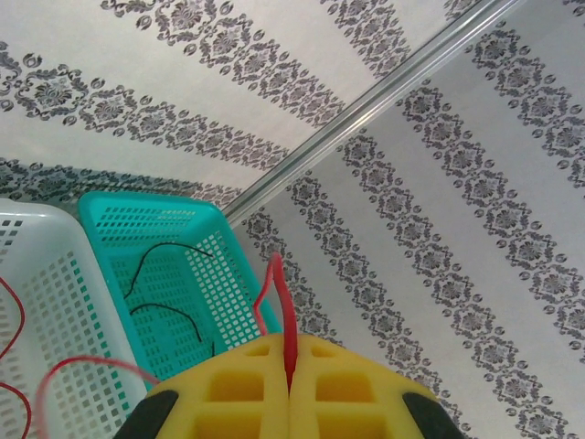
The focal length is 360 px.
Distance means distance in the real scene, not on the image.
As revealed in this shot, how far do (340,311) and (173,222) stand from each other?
362 mm

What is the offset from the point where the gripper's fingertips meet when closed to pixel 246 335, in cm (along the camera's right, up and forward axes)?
(-6.6, -14.9, 49.1)

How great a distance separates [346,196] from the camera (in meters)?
0.70

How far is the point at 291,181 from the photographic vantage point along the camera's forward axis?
75.0 centimetres

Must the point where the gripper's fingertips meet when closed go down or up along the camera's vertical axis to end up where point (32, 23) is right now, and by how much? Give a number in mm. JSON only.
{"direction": "up", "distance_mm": 188}

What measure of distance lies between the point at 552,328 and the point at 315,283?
39.9 cm

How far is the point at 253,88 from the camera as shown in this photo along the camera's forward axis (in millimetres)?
482

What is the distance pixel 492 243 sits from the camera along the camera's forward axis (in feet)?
1.92

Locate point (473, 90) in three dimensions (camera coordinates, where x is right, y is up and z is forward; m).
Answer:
(0.310, 0.219, 0.589)

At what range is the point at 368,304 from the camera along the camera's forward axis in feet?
2.25

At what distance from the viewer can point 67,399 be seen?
35.9 cm

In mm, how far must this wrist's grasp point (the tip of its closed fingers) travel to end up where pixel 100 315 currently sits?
335

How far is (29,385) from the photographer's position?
1.180 feet

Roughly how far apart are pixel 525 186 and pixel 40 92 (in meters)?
0.65

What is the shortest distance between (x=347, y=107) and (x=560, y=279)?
1.454 ft

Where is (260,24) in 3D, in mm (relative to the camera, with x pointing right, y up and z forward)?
(-28, 217, 390)

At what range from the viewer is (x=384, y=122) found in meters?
0.66

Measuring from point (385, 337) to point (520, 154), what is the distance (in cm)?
38.8

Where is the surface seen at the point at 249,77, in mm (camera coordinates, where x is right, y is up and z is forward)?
(-48, 185, 457)

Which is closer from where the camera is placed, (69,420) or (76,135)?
(69,420)

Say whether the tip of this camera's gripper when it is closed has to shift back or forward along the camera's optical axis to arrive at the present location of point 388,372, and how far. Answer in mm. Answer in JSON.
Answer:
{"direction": "back", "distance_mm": 22}

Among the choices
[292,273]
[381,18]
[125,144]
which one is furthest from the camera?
[292,273]

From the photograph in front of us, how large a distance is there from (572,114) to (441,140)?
18.3 centimetres

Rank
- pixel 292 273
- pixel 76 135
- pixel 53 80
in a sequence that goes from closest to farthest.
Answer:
pixel 53 80 < pixel 76 135 < pixel 292 273

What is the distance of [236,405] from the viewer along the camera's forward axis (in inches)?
2.38

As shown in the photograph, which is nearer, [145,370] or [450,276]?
[145,370]

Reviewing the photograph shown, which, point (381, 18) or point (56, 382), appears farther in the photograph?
point (381, 18)
